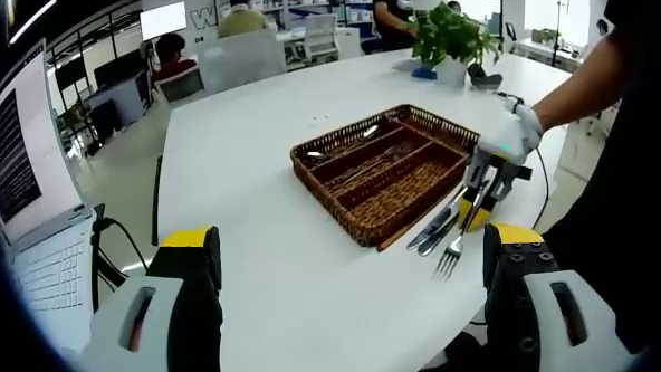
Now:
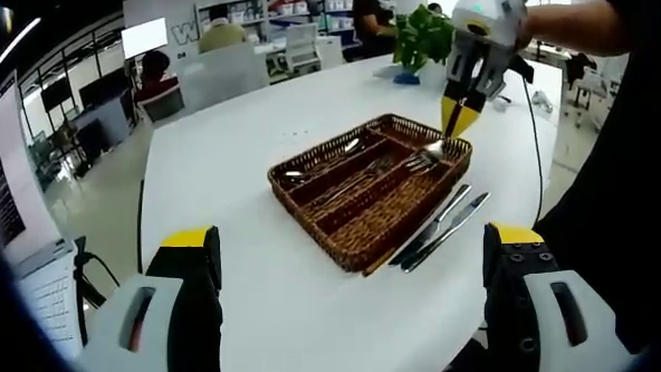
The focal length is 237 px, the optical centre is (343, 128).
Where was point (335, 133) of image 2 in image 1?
[355, 119]
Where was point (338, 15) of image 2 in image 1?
[358, 7]
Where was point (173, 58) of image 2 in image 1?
[190, 42]
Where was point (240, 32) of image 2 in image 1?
[260, 19]
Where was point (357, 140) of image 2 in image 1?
[376, 126]
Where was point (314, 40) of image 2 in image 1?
[333, 31]
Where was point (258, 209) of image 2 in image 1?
[279, 185]
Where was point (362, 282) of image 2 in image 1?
[376, 257]
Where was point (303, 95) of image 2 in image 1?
[323, 83]
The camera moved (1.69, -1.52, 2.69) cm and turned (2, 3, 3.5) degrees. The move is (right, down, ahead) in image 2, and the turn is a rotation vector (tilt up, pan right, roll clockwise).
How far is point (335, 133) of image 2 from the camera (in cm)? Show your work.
In image 1: (355, 119)
Lens distortion: small
Without the rotation = (355, 119) rotated by (-2, -3, -3.5) degrees = (342, 127)
Parallax in x = 342 - 335 = 7 px, too small to triangulate
Depth by eye ≈ 64.5 cm
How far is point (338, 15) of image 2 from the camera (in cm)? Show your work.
In image 1: (358, 7)
Lens distortion: too large to triangulate
Depth by eye ≈ 506.0 cm
